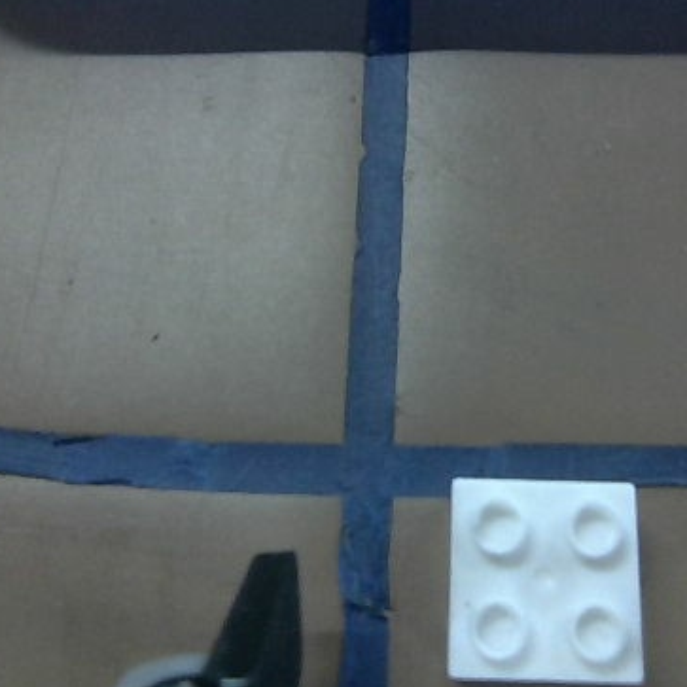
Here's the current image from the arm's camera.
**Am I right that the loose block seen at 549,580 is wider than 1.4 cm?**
yes

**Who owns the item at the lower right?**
The photo can't tell me that.

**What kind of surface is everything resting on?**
A flat, brownish-grey surface

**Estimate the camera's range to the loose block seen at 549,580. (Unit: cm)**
15.0

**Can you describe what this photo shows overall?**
The camera looks at a plain surface marked with strips of blue tape that cross each other. A white square block with four round studs sits at the lower right. A dark pointed shape, probably part of the gripper, sticks up from the bottom edge, and a dark band runs across the top.

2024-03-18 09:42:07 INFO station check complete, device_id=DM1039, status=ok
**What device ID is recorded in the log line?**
DM1039

